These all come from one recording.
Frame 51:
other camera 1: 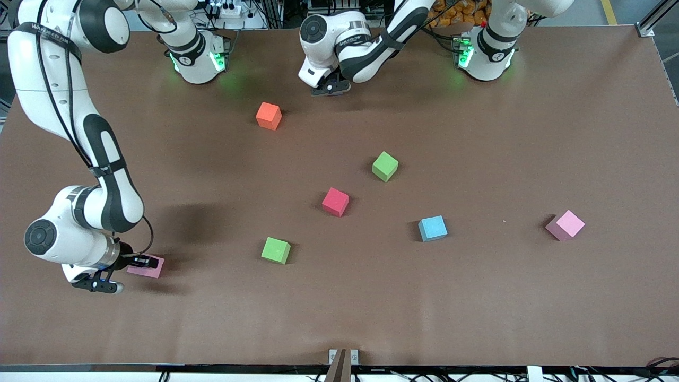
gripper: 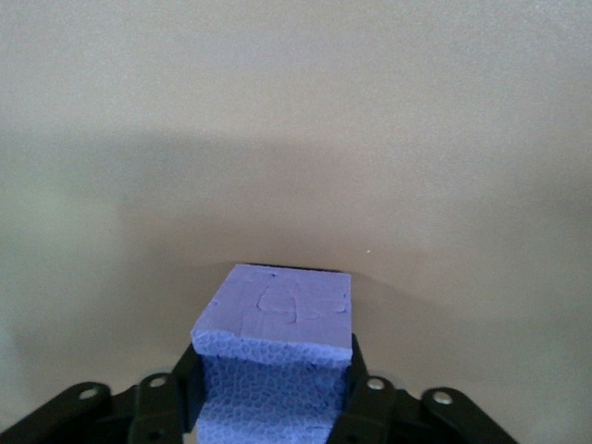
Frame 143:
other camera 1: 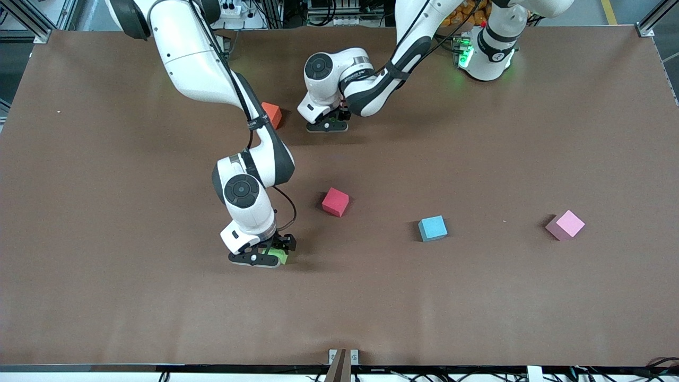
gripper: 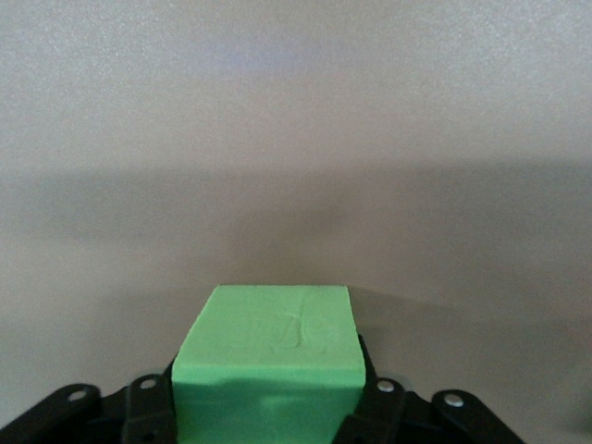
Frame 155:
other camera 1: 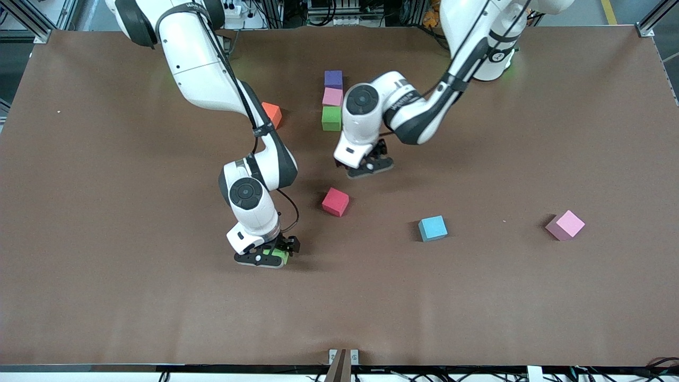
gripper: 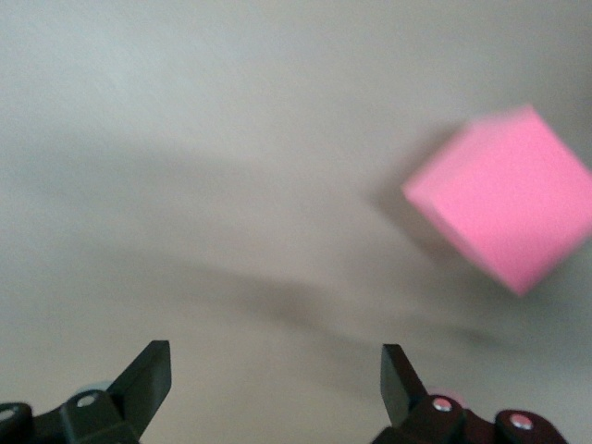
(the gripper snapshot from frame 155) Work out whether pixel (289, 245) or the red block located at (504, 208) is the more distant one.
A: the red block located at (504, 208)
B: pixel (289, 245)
B

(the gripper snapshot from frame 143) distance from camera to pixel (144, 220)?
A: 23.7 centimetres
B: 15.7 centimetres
B

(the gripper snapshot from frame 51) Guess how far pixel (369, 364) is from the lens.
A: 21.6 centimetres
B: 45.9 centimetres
A

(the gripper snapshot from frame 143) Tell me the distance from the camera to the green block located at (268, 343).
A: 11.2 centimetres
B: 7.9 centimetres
A

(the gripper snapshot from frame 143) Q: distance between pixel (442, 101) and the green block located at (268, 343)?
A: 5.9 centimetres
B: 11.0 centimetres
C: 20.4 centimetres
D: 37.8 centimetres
B

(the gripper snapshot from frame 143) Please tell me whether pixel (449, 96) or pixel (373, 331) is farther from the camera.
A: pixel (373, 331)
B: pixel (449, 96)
A

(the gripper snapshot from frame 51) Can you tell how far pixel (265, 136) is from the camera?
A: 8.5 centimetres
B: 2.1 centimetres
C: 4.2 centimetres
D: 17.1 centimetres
D

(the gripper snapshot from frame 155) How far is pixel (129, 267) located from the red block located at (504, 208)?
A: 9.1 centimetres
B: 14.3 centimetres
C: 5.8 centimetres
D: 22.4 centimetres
D

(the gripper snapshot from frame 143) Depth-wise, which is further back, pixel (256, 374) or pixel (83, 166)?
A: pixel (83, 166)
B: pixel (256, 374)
A

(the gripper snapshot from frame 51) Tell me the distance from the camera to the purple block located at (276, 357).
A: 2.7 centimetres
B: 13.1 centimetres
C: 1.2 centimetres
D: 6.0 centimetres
B

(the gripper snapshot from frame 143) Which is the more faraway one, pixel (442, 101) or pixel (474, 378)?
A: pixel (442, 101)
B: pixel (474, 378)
B

